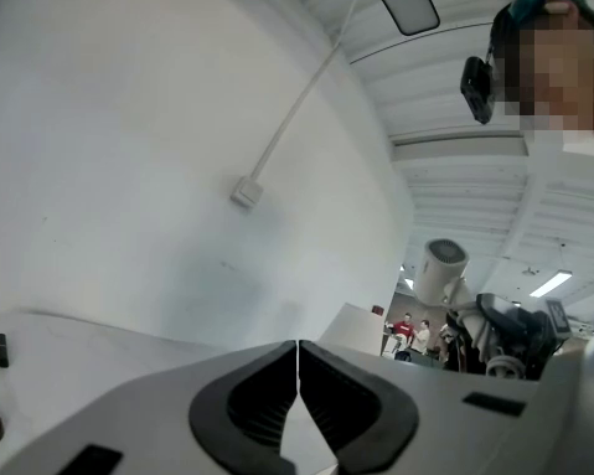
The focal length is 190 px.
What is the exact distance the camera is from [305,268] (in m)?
0.918

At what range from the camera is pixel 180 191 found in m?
0.520

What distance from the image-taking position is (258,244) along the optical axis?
28.64 inches

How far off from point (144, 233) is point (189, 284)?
21.4 centimetres

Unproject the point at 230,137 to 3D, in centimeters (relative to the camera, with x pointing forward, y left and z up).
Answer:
(60.6, 23.5, 35.8)

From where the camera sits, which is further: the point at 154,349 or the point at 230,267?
the point at 230,267

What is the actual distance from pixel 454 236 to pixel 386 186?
5.778ft

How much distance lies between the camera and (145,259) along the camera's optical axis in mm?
463

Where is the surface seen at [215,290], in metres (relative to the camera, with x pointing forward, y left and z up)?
(0.620, 0.293, -0.188)

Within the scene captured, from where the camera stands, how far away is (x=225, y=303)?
2.121 feet

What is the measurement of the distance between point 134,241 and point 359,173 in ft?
3.976

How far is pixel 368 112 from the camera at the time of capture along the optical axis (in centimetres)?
122.3

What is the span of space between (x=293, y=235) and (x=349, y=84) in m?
1.087

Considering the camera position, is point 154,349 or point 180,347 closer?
point 154,349

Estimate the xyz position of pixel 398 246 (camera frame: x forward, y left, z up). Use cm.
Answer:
(181.1, -106.1, -8.1)

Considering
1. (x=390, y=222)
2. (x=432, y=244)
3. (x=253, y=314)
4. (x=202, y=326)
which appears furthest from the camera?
(x=390, y=222)

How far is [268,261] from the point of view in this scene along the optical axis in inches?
30.16

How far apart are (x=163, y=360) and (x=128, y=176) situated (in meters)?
0.526

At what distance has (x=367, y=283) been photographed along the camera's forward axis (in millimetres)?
1399

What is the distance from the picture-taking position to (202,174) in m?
0.561

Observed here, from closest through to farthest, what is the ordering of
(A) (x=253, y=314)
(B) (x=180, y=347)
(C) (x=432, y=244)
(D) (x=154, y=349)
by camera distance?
(C) (x=432, y=244)
(D) (x=154, y=349)
(B) (x=180, y=347)
(A) (x=253, y=314)

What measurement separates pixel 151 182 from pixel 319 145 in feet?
2.482

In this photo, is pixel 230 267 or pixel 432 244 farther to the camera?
pixel 230 267
